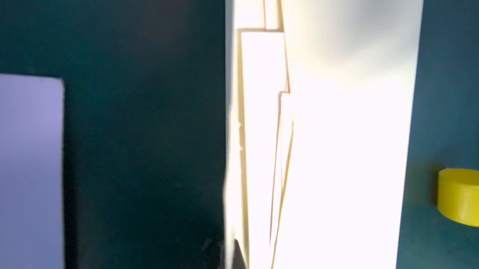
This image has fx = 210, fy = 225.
Input: Horizontally in the frame, is the hand to the right or left of the cap at (x=470, y=198)?
Output: left
Input: The envelope doesn't move. Which direction in the frame, up or down, does the cap at (x=470, y=198) have to travel to reach it?
Output: up
Input: To avoid a collision with the envelope, should the gripper sidestep left or right?
Output: left
